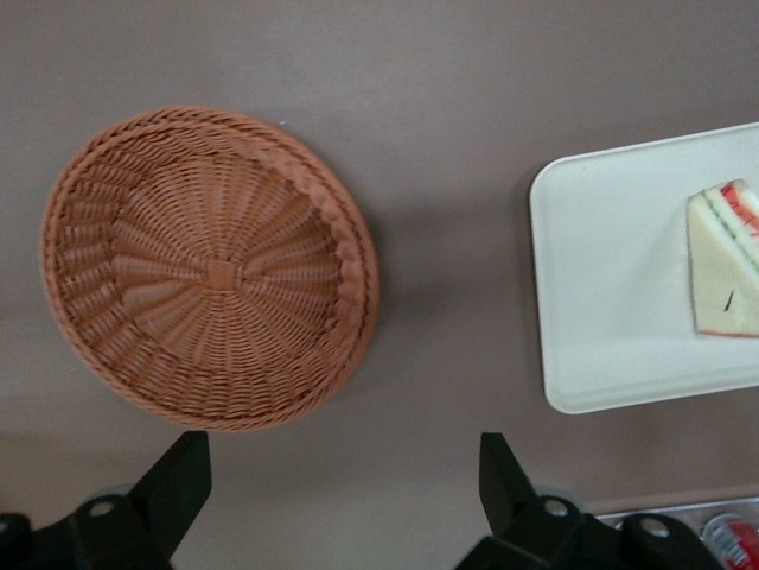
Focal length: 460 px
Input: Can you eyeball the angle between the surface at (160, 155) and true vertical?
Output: 33 deg
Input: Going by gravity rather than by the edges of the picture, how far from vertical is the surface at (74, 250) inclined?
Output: 31 deg
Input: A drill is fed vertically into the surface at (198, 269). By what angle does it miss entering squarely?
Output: 2 deg
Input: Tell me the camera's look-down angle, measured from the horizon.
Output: 72 deg
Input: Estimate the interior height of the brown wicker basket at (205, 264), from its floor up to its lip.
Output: 4.6 cm
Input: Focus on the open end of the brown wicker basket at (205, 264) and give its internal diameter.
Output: 27.5 cm
